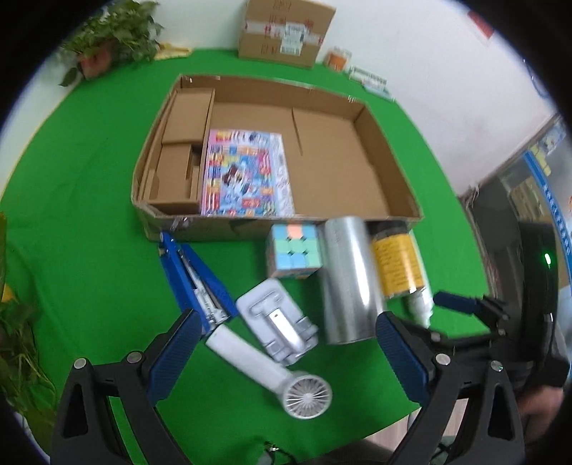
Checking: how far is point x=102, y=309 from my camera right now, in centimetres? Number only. 21.3
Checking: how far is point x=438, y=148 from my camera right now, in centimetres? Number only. 114.5
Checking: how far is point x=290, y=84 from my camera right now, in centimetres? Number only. 37.1
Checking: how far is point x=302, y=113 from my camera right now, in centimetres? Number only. 43.7
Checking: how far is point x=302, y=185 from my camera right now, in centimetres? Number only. 35.1
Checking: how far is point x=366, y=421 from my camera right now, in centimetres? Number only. 23.6
